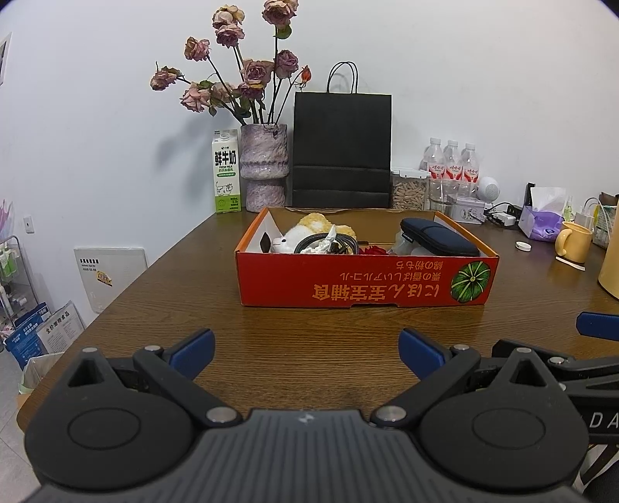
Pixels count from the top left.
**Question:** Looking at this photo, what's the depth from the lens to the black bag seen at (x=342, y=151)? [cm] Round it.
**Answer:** 70 centimeters

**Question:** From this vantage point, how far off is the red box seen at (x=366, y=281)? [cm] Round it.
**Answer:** 32 centimeters

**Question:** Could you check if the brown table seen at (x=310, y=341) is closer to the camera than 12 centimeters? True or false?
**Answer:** false

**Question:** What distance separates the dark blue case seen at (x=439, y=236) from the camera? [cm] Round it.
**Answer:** 36 centimeters

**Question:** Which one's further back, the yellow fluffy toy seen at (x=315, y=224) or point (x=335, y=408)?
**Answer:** the yellow fluffy toy seen at (x=315, y=224)

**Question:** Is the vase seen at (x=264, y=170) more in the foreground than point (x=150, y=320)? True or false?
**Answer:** false

